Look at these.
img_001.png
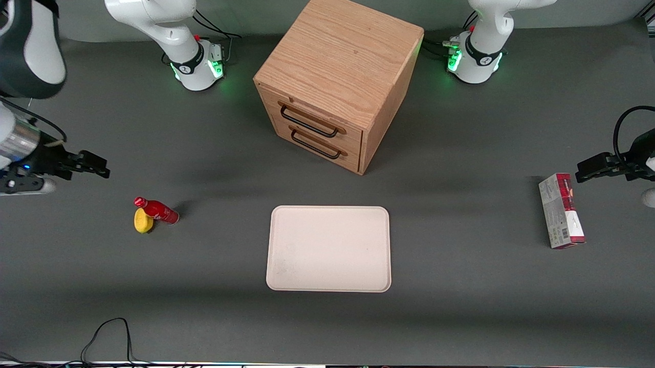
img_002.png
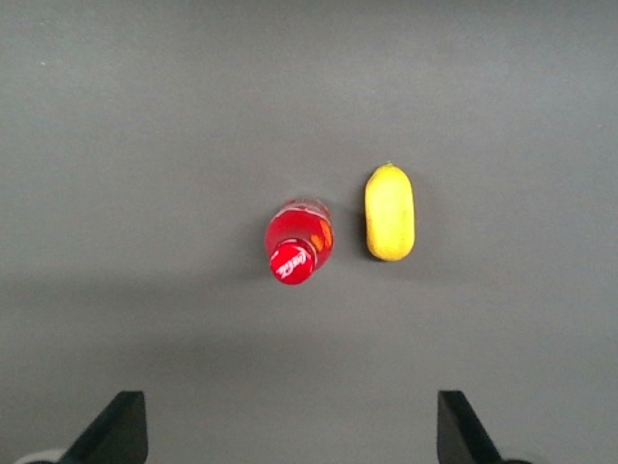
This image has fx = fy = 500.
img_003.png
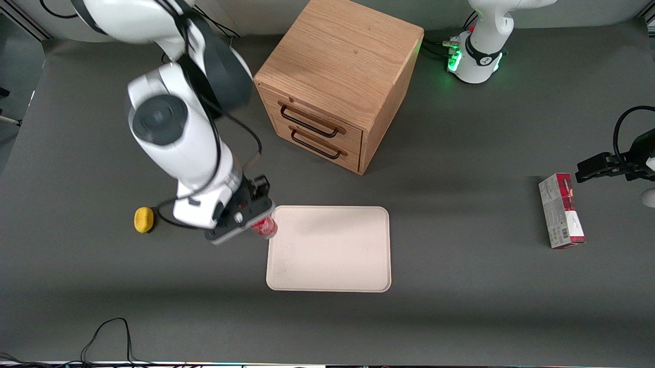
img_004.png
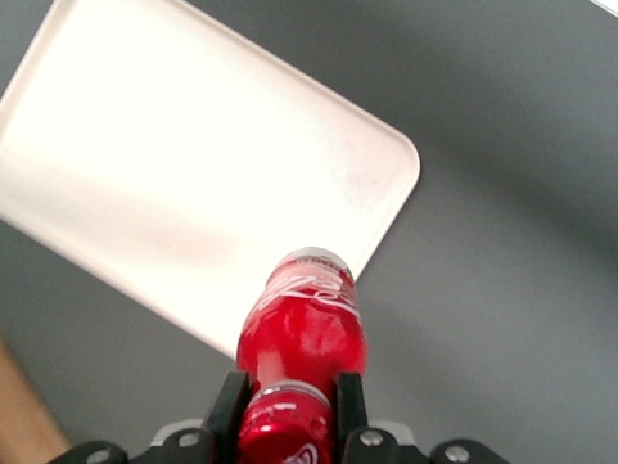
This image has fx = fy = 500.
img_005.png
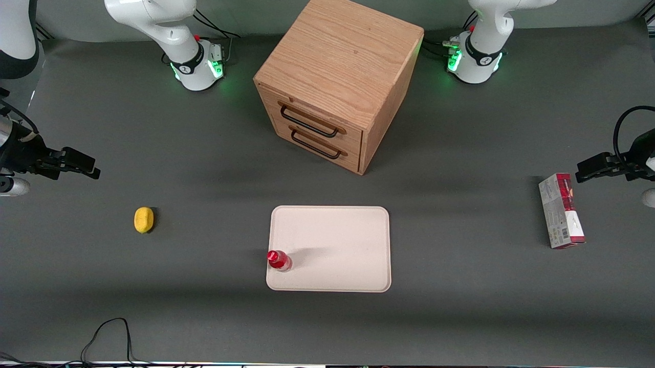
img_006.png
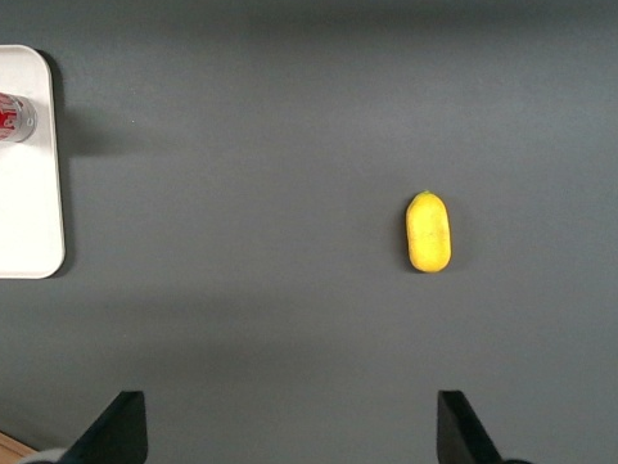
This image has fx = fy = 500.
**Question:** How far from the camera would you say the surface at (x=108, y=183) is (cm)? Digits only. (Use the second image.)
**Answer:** 48.3

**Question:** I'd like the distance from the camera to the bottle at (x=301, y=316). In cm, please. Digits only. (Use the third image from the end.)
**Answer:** 16.8

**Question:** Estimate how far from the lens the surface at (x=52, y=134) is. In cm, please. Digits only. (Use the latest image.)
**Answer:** 57.2

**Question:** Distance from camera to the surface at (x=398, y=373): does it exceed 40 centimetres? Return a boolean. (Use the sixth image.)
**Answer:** True

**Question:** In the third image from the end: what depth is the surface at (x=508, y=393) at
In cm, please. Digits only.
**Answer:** 49.5

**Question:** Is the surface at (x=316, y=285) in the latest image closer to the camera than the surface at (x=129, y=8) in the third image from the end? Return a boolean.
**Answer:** False

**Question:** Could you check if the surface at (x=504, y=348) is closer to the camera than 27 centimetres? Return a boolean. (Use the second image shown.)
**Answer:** False

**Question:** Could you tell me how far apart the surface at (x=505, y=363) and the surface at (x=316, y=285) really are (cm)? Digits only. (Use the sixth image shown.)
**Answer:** 24.2

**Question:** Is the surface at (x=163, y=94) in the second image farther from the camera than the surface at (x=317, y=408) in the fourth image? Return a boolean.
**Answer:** True

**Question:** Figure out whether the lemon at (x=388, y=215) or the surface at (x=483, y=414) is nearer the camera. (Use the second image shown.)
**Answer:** lemon at (x=388, y=215)

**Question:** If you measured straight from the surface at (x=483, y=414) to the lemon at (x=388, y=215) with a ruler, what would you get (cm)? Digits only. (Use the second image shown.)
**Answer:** 24.6

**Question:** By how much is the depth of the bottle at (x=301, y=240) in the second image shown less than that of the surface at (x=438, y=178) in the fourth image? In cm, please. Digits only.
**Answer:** 16.4

